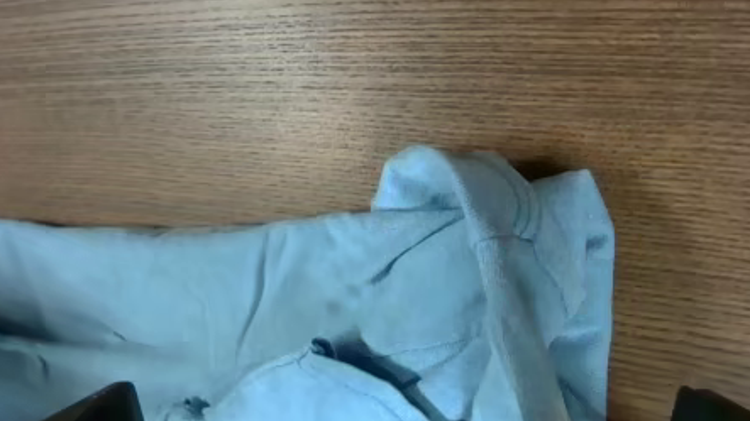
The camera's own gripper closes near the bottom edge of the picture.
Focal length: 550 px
How much reach is still needed along the approach axis to get level with the bunched blue cloth at (x=390, y=298) in centimeters? Answer: Estimated 9.2 centimetres.
Relative to the TCP, is the bunched blue cloth at (x=390, y=298) off to the right? (Y/N) Answer: N.
